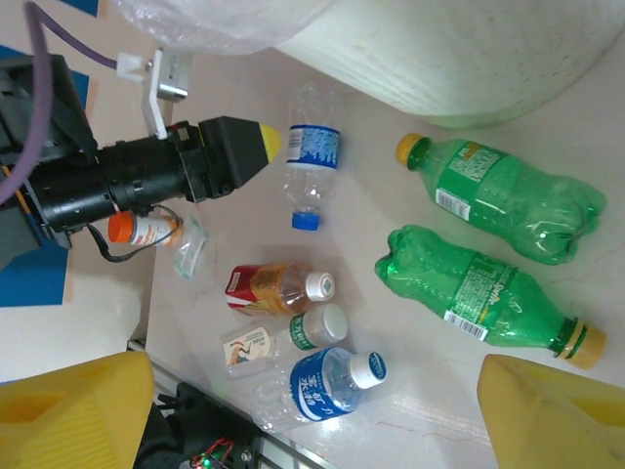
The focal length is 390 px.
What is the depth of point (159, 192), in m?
0.313
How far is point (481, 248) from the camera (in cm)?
32.7
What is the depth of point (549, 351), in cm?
28.6
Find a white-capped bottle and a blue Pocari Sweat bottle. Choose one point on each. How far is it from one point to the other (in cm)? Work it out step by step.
White-capped bottle: pixel (255, 347), depth ≈ 42.0 cm
Blue Pocari Sweat bottle: pixel (317, 390), depth ≈ 35.2 cm
Gap across the image ≈ 7.0 cm
Depth gap = 42.0 − 35.2 = 6.8 cm
Total distance = √(gap across the image² + depth gap²) = √(7.0² + 6.8²) = 9.8 cm
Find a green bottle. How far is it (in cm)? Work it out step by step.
Pixel: (482, 295)
Edge pixels: (474, 335), (510, 266)
Span in pixels = √((510 − 474)² + (335 − 266)²) = 78 px
True span ≈ 5.6 cm
Distance = focal length × true span ÷ span in pixels = 390 × 5.6 ÷ 78 = 28.0 cm
